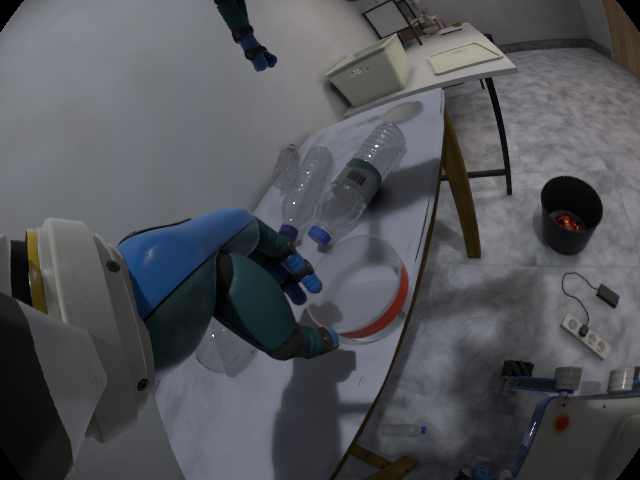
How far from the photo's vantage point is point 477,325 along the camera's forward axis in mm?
718

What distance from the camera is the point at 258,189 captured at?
0.651 m

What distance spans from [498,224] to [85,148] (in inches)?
60.37

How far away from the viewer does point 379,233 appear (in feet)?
0.952

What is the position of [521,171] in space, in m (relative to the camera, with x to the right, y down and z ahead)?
(1.152, -0.392, 0.915)

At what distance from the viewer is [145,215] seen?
0.428 meters

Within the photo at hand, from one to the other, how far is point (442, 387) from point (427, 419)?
0.138m

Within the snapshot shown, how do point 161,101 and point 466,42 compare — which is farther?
point 466,42

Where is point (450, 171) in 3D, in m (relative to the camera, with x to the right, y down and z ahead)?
(0.399, -0.209, 0.603)

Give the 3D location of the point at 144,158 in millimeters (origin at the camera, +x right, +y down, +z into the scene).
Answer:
(-422, -196, 415)

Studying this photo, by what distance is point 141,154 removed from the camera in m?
0.408

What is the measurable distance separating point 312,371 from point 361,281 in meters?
0.118

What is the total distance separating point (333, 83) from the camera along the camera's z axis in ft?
2.690

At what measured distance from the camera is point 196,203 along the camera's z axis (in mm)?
521

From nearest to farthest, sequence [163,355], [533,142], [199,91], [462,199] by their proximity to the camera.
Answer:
[163,355]
[199,91]
[462,199]
[533,142]

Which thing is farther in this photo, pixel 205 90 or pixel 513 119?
pixel 513 119

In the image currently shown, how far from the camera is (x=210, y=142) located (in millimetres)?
537

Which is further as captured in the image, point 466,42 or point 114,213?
point 466,42

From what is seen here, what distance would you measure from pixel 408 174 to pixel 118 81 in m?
0.720

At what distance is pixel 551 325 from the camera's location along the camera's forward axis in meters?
0.498

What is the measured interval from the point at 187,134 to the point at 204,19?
472 mm

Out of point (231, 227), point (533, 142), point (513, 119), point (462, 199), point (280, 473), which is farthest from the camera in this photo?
point (513, 119)

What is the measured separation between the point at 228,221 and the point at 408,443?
989 millimetres
